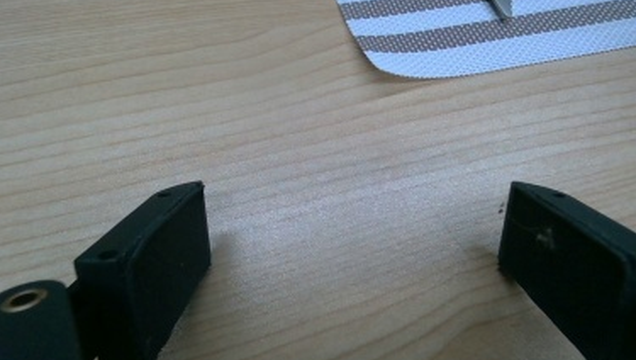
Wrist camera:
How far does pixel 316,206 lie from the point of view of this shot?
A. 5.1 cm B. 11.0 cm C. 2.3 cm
B
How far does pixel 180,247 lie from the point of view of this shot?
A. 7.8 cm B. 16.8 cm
A
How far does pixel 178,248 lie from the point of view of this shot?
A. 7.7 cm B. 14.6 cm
A
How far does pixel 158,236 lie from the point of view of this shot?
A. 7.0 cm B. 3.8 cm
A
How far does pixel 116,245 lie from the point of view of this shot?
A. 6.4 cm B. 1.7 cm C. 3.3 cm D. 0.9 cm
A
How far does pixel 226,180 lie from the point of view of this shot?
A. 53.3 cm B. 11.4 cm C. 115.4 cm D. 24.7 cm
B
